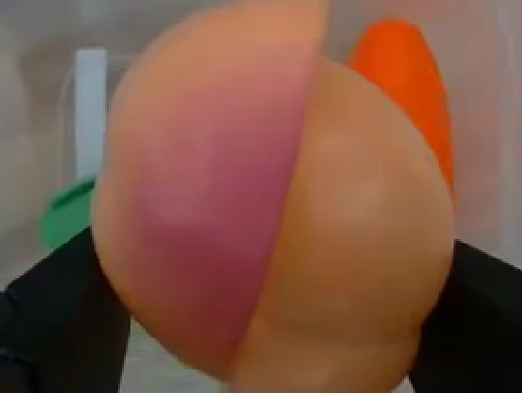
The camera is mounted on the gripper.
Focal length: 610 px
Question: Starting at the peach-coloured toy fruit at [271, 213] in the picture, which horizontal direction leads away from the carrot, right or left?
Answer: Left.

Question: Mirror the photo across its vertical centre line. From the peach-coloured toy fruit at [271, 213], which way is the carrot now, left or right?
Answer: Left.

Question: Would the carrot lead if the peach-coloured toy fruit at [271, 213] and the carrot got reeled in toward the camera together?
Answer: No.

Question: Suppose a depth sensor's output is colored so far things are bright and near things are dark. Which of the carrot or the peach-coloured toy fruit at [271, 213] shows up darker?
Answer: The peach-coloured toy fruit.

